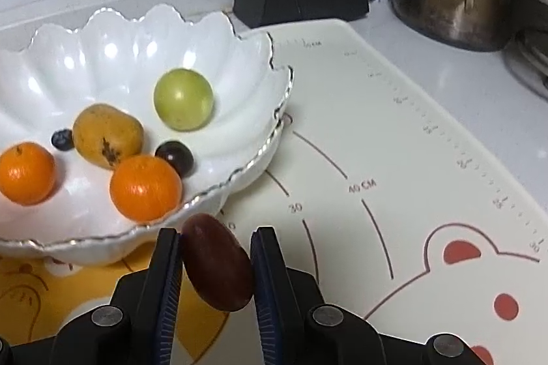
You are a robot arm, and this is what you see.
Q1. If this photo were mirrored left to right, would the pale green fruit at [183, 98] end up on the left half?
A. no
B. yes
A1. A

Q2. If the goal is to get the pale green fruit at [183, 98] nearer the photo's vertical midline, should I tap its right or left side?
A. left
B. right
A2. A

